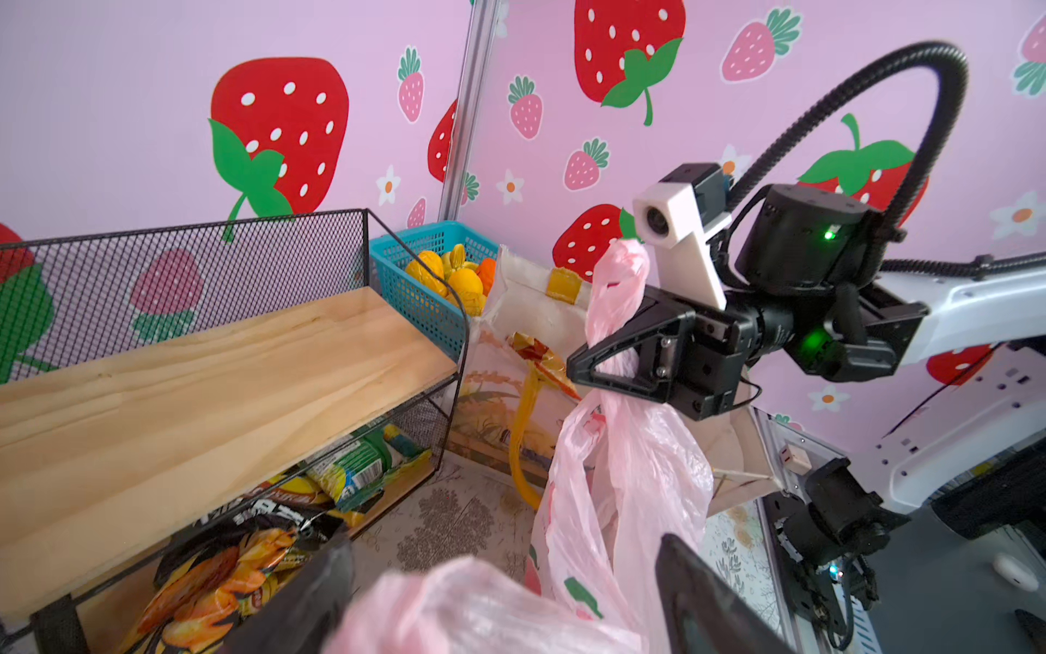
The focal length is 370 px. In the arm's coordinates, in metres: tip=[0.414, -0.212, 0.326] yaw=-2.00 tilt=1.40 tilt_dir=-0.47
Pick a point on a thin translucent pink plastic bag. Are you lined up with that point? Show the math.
Thin translucent pink plastic bag: at (648, 498)
Where the gripper would land if lowered straight down: below the picture
Offset right in the picture ≈ 0.136 m
Offset up in the picture ≈ 0.105 m
Picture right, in the arm's axes = (cos(yaw), sin(yaw)) = (cos(-2.00), sin(-2.00)) = (-0.416, -0.909)
Picture up, in the arm's axes = (-sin(yaw), cos(yaw)) = (0.909, -0.416)
Move = offset right · picture right + offset up · picture up = 0.136 · (-0.416, -0.909) + 0.105 · (0.909, -0.416) = (0.039, -0.167) m
New position = tip + move = (0.414, -0.212) + (0.039, -0.167) = (0.453, -0.379) m
Distance to move = √(0.039² + (-0.167)²) = 0.171 m
Lined up (within 0.02 m)? 0.171 ≥ 0.02, so no
